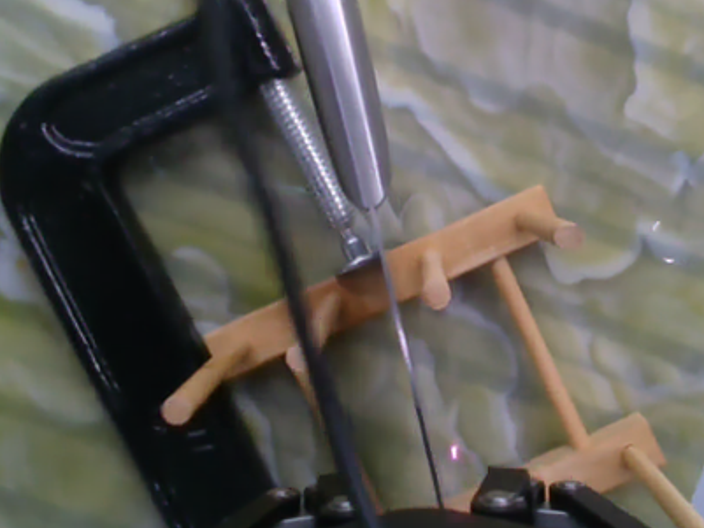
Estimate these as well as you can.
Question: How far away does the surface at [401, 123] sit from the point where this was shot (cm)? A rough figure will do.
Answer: 35 centimetres

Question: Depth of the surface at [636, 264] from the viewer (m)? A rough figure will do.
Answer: 0.35 metres

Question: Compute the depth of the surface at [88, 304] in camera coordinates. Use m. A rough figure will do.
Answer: 0.34 metres

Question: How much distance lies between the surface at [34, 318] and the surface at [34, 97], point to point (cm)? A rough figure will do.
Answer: 9 centimetres

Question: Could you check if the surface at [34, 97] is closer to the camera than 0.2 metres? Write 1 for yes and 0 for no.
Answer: 0

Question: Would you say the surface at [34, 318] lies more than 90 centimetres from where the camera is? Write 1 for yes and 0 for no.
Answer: 0

